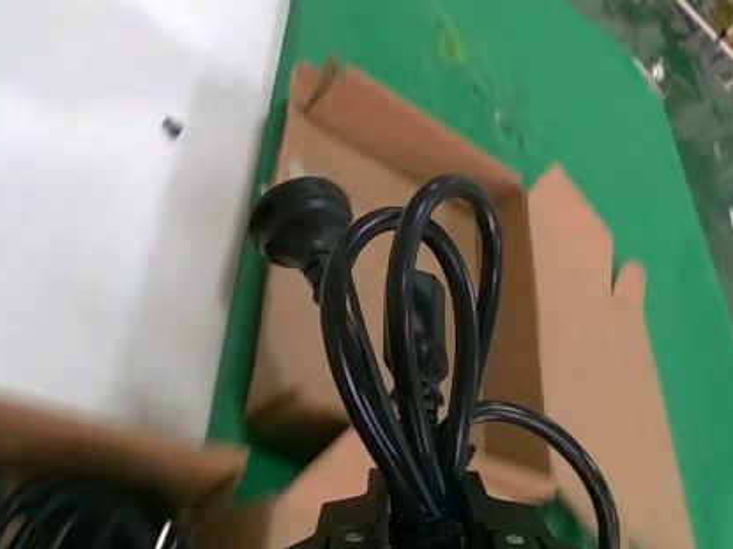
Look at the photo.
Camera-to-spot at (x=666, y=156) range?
About 89.2 centimetres.
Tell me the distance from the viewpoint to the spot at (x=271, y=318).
About 34.1 centimetres.
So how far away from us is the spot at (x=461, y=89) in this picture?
About 65.2 centimetres.
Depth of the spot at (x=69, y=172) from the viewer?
About 37.0 centimetres.
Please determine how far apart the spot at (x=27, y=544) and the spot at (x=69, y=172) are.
About 19.8 centimetres.
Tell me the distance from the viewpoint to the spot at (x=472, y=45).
About 70.6 centimetres.
